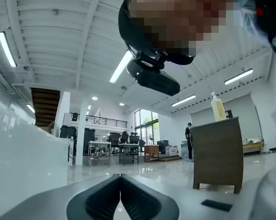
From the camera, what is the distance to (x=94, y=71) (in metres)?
2.764

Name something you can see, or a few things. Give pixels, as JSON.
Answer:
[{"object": "wooden cabinet", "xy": [217, 155]}]

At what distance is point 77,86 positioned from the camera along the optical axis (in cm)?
296.5

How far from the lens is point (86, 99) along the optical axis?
3.182 metres

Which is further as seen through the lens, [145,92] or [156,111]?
[156,111]

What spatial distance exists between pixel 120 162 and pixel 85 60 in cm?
374.0

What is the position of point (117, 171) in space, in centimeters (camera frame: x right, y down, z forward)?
(-48.9, 155.6, 196.2)

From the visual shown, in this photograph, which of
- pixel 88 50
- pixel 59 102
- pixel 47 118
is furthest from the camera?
pixel 47 118

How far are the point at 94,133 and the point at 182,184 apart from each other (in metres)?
3.167

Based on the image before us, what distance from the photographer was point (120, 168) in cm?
233.0

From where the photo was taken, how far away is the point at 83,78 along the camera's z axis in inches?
115.98

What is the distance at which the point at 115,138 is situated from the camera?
3750 mm

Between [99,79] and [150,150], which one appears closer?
[99,79]

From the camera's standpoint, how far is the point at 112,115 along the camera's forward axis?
21.157 ft

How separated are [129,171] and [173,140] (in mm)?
4177

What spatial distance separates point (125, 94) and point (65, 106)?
2.878 metres

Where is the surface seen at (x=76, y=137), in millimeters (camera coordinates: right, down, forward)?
(-2169, 918, 2682)

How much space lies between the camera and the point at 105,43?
203.0 centimetres
